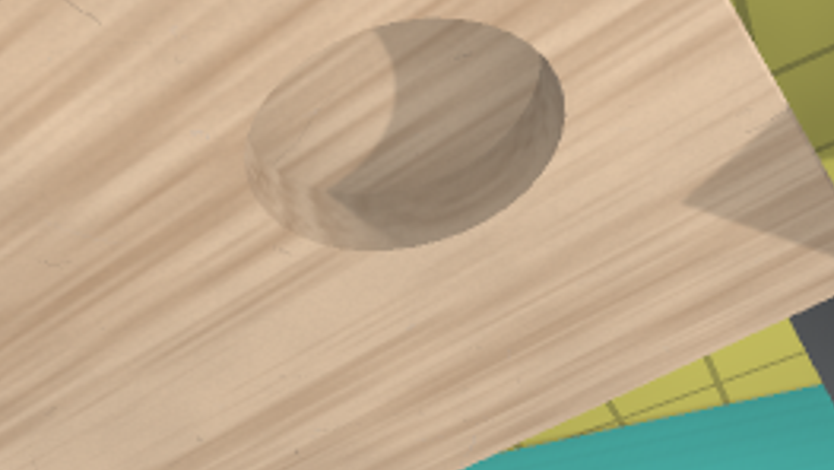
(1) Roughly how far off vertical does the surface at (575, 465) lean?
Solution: 0°
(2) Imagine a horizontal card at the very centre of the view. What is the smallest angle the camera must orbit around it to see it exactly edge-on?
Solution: 38°
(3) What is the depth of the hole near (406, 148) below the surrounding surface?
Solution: 1.0 centimetres
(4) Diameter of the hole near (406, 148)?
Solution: 3.8 centimetres
